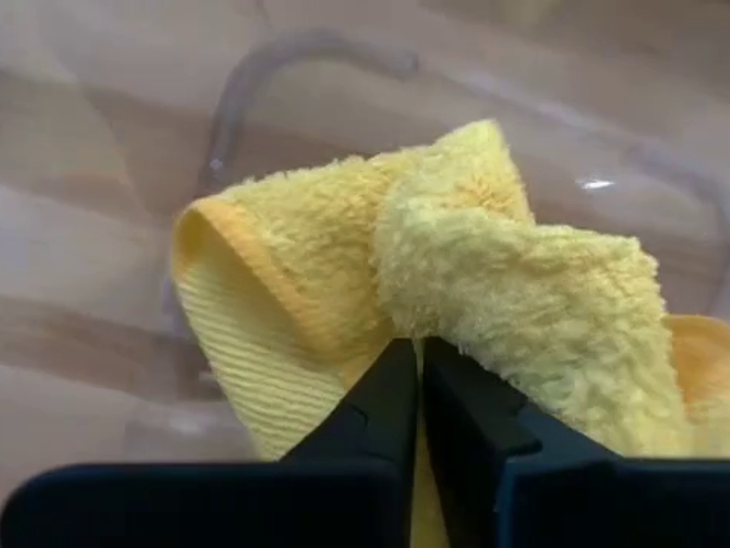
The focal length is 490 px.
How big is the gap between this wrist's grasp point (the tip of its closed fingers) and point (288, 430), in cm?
3.4

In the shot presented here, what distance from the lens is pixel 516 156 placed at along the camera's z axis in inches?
4.95

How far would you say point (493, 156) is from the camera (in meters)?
0.106

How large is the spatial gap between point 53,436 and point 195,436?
0.036 metres

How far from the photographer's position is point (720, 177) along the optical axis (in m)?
0.128

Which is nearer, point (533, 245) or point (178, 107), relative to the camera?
point (533, 245)

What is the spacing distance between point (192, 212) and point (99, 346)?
5.1 centimetres

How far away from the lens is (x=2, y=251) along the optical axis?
0.124 metres

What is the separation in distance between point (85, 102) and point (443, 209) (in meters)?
0.091

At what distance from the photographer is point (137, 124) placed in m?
0.122

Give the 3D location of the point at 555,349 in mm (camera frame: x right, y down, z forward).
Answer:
(34, 13, 87)

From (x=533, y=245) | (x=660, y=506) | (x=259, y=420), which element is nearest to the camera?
(x=660, y=506)

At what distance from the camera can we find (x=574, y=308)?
87mm

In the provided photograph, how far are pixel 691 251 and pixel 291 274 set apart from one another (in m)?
0.107

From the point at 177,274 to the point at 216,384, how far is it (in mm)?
35

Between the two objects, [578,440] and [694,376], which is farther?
[694,376]

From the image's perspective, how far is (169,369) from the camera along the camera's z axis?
0.424 feet

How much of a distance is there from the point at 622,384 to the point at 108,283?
0.389 ft

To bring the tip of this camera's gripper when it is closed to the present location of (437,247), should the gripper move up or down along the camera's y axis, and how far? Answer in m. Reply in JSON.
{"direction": "up", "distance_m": 0.024}

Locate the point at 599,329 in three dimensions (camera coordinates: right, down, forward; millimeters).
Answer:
(41, 10, 86)

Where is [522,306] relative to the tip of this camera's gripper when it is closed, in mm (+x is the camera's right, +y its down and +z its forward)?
(15, -13, -20)

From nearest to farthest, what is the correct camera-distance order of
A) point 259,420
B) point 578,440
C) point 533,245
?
point 578,440 → point 533,245 → point 259,420

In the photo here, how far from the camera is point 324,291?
10.5 centimetres

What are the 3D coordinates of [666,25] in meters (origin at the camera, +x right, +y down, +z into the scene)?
(0.077, -0.063, 0.123)

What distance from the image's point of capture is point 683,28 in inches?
4.85

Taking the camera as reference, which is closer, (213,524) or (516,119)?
(213,524)

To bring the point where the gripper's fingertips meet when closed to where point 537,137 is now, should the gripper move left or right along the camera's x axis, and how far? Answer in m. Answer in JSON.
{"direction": "right", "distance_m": 0.031}
